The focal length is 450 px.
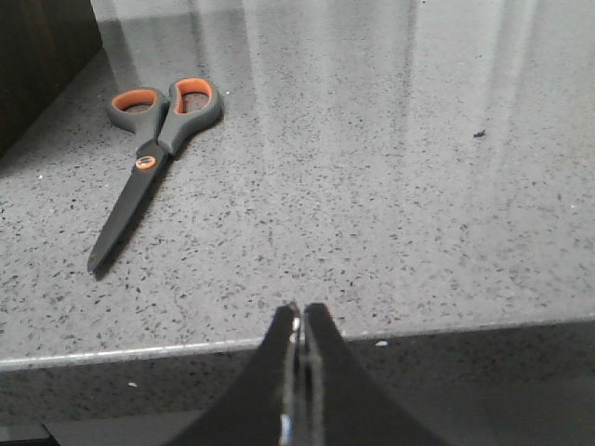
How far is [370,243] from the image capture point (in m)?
0.200

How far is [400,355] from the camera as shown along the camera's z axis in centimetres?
16.4

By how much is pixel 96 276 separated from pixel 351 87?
225mm

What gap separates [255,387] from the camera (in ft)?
0.251

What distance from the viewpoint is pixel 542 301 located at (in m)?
0.169

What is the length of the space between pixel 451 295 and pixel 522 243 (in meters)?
0.046

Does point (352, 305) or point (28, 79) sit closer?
point (352, 305)

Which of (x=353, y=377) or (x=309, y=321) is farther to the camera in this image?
(x=309, y=321)

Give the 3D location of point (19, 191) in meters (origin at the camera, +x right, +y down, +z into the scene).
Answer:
(-0.154, -0.012, 0.251)

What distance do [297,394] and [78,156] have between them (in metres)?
0.243

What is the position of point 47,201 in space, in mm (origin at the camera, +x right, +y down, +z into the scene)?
(-134, -6, 243)

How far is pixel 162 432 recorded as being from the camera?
0.576ft

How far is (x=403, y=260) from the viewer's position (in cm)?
19.1

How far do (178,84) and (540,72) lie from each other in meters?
0.267

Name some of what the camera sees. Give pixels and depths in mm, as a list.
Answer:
- scissors (148, 126): 281 mm

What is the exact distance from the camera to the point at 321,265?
0.192 metres

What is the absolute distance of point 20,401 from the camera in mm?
169

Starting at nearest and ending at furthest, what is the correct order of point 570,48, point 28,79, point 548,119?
point 548,119, point 28,79, point 570,48
